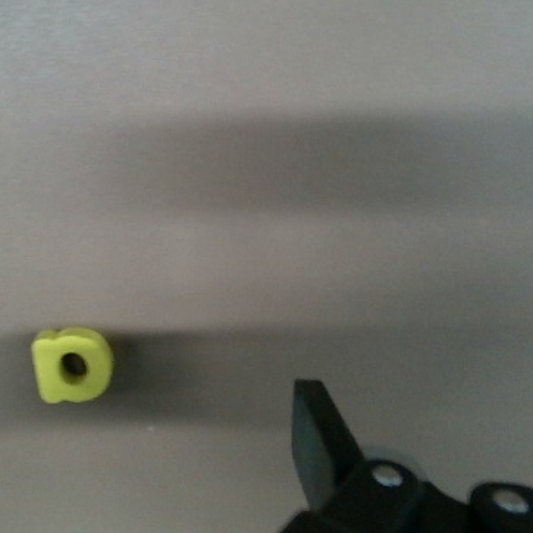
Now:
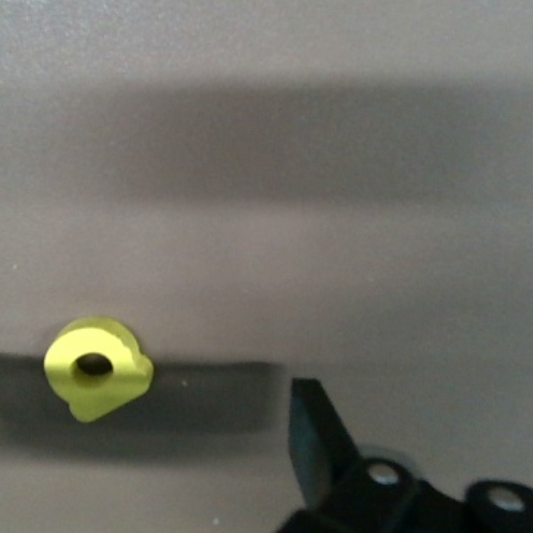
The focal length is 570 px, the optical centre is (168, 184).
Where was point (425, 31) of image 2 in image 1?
[288, 15]
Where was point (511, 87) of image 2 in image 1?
[358, 57]
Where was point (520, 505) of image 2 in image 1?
on the gripper
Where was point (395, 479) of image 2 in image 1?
on the gripper
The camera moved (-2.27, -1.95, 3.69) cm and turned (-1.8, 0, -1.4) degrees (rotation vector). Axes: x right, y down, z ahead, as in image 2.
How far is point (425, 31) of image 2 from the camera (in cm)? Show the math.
Match in image 1: (288, 15)
Lens distortion: small
Without the rotation = (288, 15) rotated by (1.8, 0, 1.4) degrees = (294, -2)
Shift in x = 294 - 425 = -131 px
Pixels from centre = 294 - 168 = 126 px
Depth = (focal length × move right - pixels from centre × move ahead) / shift = (570 × (-2.27) - 126 × 3.69) / (-131) = (-1293.9 - 464.94) / (-131) = -1758.84 / (-131) = 13.4 cm
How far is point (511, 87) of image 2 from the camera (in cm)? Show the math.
Match in image 1: (358, 57)
Lens distortion: small
Without the rotation = (358, 57) rotated by (1.8, 0, 1.4) degrees = (363, 43)
Shift in x = 363 - 511 = -148 px
Pixels from centre = 363 - 168 = 195 px
Depth = (focal length × move right - pixels from centre × move ahead) / shift = (570 × (-2.27) - 195 × 3.69) / (-148) = (-1293.9 - 719.55) / (-148) = -2013.45 / (-148) = 13.6 cm
